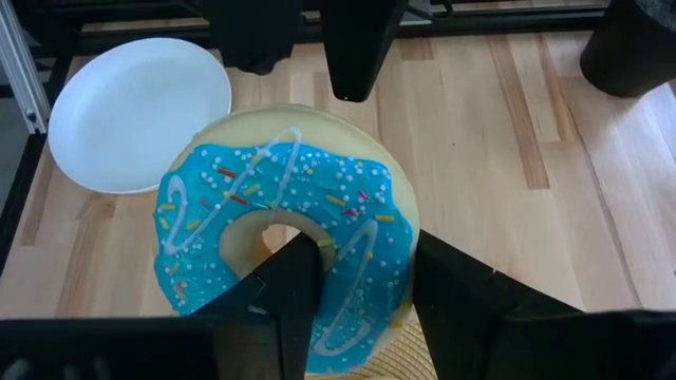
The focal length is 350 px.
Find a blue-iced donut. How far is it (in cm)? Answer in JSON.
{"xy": [280, 167], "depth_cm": 8.4}
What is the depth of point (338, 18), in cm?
11.2
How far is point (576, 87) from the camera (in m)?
0.383
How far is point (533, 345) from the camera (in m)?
0.052
